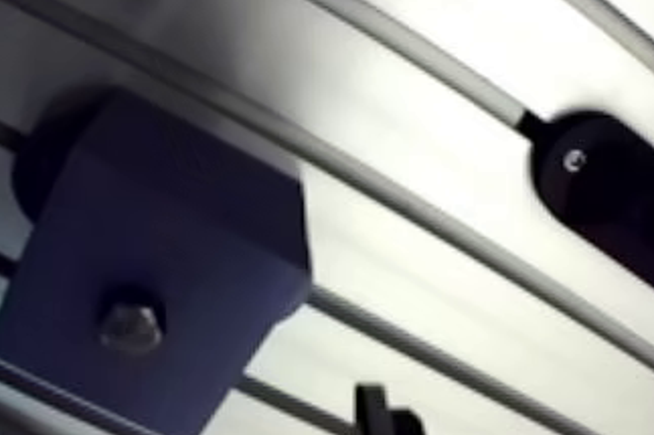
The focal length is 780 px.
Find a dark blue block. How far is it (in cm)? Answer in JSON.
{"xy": [173, 225], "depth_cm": 20.8}
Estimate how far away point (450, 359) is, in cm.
32.8
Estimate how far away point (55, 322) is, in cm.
22.2
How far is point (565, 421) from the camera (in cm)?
34.6
